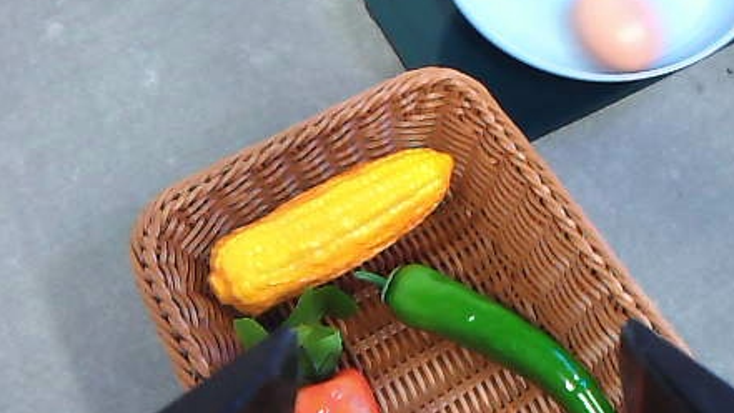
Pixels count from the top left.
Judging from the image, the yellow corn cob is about 0.137 meters long.
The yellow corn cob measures 0.045 meters across.
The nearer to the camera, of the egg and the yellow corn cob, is the yellow corn cob.
